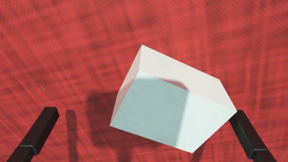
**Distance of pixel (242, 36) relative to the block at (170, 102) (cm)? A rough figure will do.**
6 cm

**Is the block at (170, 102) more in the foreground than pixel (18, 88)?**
Yes

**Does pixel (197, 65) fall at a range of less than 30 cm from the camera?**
Yes

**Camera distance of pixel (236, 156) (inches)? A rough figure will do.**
7 in

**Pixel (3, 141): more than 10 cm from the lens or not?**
Yes

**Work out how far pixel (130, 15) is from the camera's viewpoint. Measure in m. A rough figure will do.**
0.10 m

